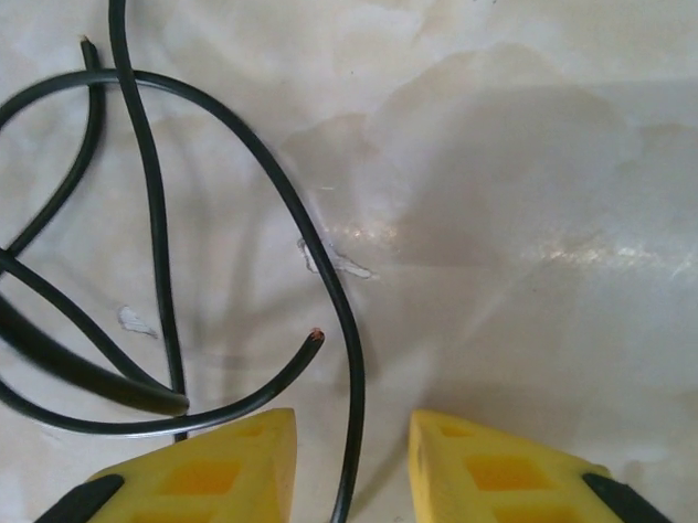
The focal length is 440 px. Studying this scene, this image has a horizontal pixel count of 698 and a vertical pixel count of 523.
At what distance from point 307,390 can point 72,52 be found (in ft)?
0.323

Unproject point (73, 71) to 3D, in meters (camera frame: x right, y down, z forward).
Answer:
(-0.067, -0.046, 0.105)

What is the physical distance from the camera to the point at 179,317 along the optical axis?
4.08 inches

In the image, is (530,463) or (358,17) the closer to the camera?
(530,463)

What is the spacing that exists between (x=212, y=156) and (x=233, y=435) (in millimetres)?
60

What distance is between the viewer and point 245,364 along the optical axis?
0.330 ft

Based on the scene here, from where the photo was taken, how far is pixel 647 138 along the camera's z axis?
0.078m

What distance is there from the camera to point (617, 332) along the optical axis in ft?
0.268

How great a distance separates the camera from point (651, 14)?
7.7cm

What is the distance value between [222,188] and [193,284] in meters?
0.024

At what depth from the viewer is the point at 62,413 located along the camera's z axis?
114mm

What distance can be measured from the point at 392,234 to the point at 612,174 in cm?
4.2

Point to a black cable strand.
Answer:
(351, 361)

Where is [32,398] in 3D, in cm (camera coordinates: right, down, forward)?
(-8.5, 3.7, 11.6)

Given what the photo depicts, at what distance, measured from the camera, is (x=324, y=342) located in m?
0.096

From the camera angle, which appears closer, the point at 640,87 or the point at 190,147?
the point at 640,87

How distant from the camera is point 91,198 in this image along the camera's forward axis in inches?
4.20
